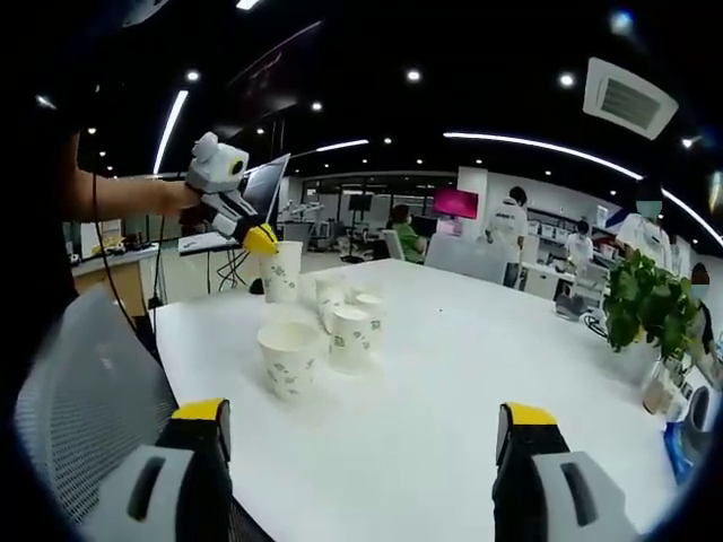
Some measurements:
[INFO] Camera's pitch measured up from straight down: 77 degrees
